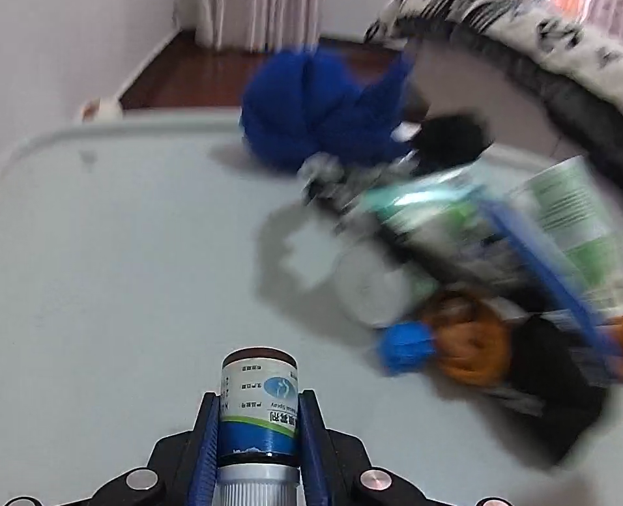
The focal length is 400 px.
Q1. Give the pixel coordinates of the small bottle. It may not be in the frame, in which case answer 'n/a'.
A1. (259, 441)

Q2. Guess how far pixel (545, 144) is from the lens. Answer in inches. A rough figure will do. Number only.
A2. 27

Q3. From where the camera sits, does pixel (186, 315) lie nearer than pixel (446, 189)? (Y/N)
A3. Y

